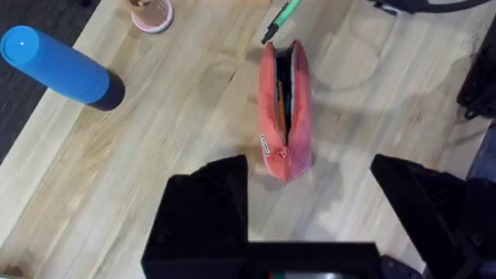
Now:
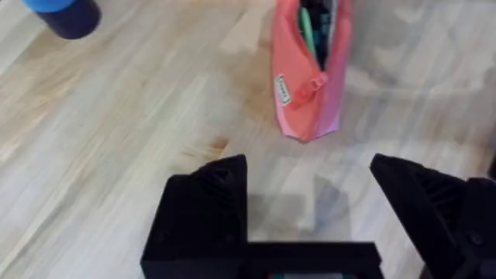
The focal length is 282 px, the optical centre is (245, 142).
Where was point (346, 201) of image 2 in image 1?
[319, 221]
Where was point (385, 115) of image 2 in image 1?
[350, 151]
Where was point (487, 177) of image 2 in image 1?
hidden
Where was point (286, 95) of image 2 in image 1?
[268, 150]
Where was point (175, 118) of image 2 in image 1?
[189, 167]
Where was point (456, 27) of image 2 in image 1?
[412, 67]
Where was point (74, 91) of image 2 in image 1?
[114, 152]
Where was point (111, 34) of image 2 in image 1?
[134, 103]
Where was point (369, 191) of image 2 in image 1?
[337, 212]
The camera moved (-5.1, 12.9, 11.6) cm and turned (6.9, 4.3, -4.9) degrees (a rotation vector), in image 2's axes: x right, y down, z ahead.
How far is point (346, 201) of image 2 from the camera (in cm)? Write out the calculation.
Same point in image 1: (319, 221)
Lens distortion: small
With the camera's turn undone = (319, 221) rotated by (-6.9, -4.3, 4.9) degrees = (291, 263)
Parallax in y = 263 - 201 = 62 px
Pixels from centre = 263 - 142 = 121 px
Depth = (focal length · move down - pixels from centre · move ahead) / parallax = (282 · 12.9 - 121 · 11.6) / 62 = (3637.8 - 1403.6) / 62 = 2234.2 / 62 = 36.0 cm
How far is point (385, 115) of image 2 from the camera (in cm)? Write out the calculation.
Same point in image 1: (350, 151)
Lens distortion: small
With the camera's turn undone = (350, 151) rotated by (-6.9, -4.3, 4.9) degrees = (325, 193)
Parallax in y = 193 - 115 = 78 px
Pixels from centre = 193 - 142 = 51 px
Depth = (focal length · move down - pixels from centre · move ahead) / parallax = (282 · 12.9 - 51 · 11.6) / 78 = (3637.8 - 591.6) / 78 = 3046.2 / 78 = 39.1 cm
